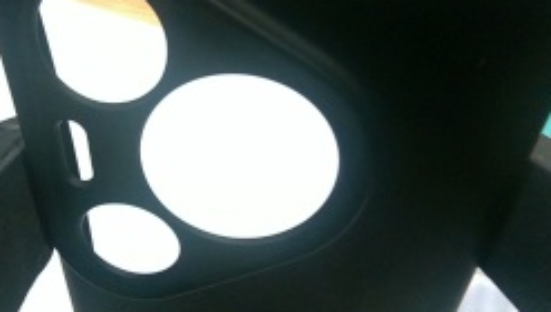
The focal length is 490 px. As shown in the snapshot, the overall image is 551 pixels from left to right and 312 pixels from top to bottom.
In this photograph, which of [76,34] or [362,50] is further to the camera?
[76,34]

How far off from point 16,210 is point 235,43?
1.81 inches

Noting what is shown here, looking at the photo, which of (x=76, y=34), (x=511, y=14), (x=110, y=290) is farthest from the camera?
(x=76, y=34)

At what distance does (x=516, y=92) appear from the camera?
74 millimetres

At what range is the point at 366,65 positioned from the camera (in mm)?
71

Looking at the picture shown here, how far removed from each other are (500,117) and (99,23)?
0.494 m

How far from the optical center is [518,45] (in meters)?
0.071

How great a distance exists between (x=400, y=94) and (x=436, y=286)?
0.041 meters

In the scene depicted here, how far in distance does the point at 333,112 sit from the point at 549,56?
0.099ft

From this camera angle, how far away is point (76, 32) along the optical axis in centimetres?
48.7

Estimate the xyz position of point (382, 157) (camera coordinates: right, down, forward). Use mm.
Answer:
(17, 0, 79)

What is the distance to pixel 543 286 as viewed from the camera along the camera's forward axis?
0.083 metres

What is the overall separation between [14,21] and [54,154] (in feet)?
0.073

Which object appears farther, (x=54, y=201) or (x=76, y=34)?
(x=76, y=34)

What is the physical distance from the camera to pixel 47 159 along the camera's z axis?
0.256 feet

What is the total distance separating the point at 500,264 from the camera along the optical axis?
0.092m

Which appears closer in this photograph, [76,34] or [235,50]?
[235,50]

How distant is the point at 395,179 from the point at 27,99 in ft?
0.201

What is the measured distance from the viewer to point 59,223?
8.3 cm

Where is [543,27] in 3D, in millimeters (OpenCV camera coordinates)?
(36, -17, 70)

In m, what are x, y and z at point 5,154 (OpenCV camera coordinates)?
(-0.045, 0.000, 0.076)

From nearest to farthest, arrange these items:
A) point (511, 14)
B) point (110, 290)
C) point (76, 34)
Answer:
point (511, 14), point (110, 290), point (76, 34)

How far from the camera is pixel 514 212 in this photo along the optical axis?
8.8 cm
